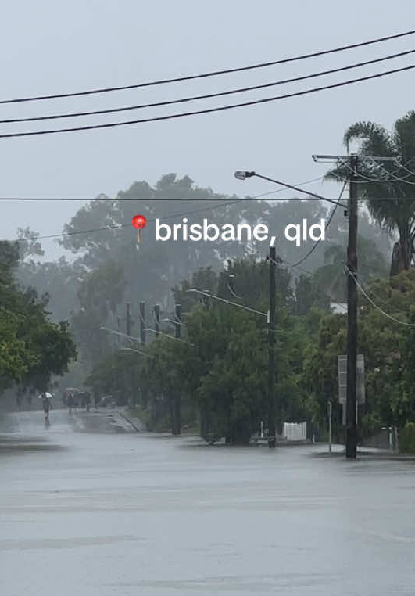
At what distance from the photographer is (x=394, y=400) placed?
68.4 meters

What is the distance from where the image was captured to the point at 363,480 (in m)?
42.7

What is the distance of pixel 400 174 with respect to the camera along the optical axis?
260 ft

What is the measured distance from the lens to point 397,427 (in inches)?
2941

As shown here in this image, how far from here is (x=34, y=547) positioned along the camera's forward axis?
861 inches

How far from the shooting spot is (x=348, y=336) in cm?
6748

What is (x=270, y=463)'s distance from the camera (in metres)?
57.6

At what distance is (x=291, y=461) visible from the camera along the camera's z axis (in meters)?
60.2

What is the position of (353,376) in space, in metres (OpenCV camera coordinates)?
(4.67, 2.51, 64.33)

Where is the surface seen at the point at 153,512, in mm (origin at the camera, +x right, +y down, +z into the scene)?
(-777, 3094, 29142)

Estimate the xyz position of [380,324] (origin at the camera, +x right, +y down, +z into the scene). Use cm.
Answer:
(669, 104, 7790)

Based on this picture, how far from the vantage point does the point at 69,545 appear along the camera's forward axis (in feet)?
72.7
